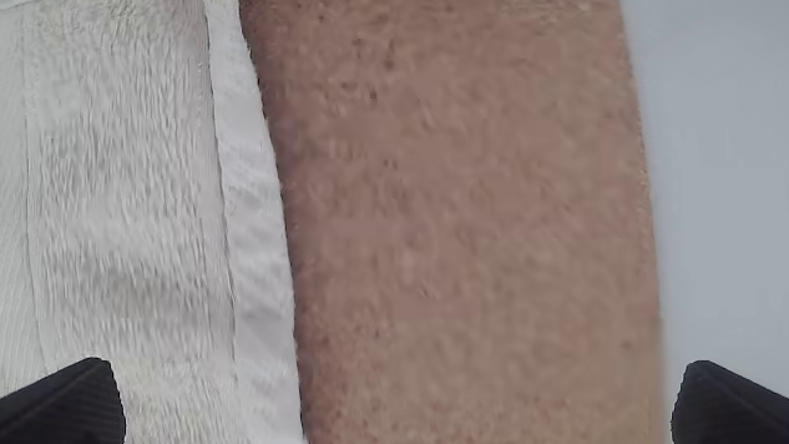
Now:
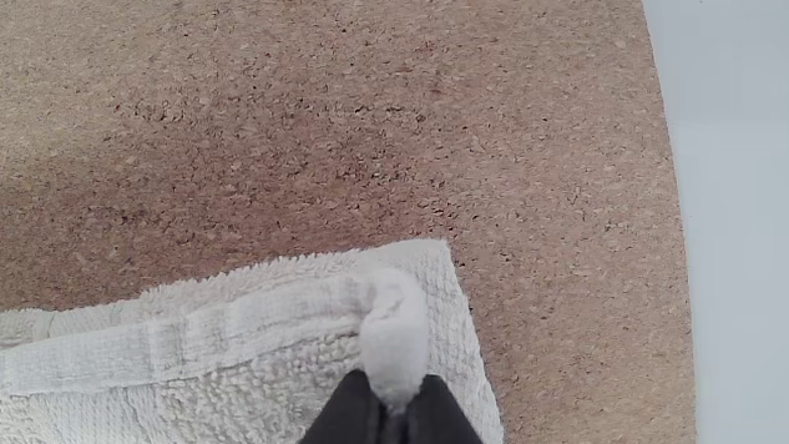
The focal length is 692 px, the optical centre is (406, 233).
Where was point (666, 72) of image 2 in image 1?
[642, 42]
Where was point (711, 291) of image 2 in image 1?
[681, 271]
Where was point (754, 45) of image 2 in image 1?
[746, 11]
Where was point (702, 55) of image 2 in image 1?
[685, 23]
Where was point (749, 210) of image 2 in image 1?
[730, 187]
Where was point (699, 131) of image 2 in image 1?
[677, 104]
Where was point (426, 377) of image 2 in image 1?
on the gripper
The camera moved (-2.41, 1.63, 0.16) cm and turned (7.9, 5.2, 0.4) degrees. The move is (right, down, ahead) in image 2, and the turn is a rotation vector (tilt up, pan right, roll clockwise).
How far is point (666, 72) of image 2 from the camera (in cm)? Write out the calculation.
In image 1: (642, 42)
Lens distortion: too large to triangulate
Depth by eye ≈ 16.3 cm
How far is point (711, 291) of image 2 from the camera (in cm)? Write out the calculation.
In image 1: (681, 271)
Lens distortion: too large to triangulate
Depth by eye ≈ 16.0 cm
